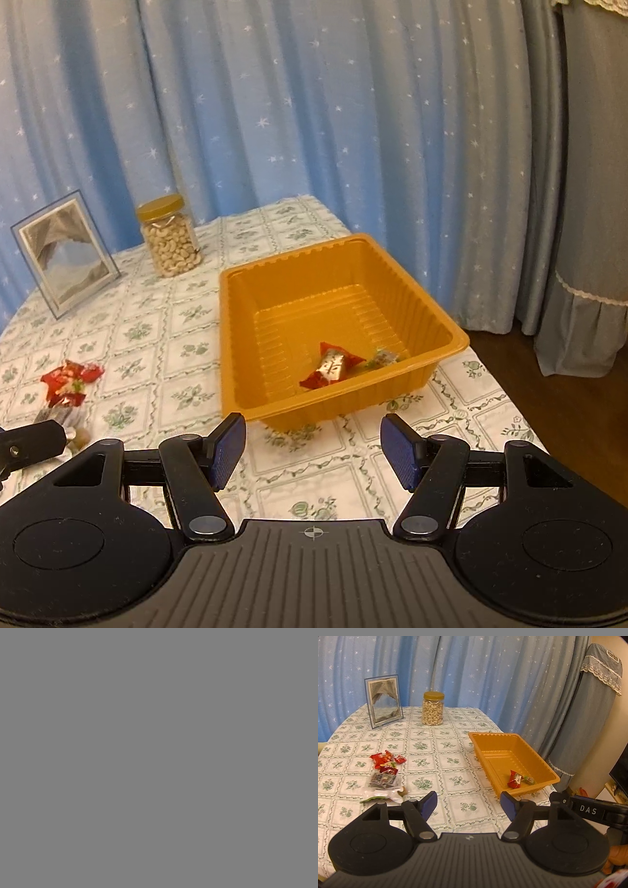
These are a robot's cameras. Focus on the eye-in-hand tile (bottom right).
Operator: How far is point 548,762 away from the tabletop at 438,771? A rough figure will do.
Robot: ~1304 millimetres
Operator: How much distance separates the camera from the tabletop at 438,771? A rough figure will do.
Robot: ~409 millimetres
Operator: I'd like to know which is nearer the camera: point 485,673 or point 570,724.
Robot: point 485,673
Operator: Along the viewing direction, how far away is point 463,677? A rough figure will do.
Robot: ~828 millimetres
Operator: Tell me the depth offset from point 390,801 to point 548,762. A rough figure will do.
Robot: ~1052 millimetres
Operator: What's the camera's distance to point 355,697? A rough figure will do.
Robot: ~650 millimetres
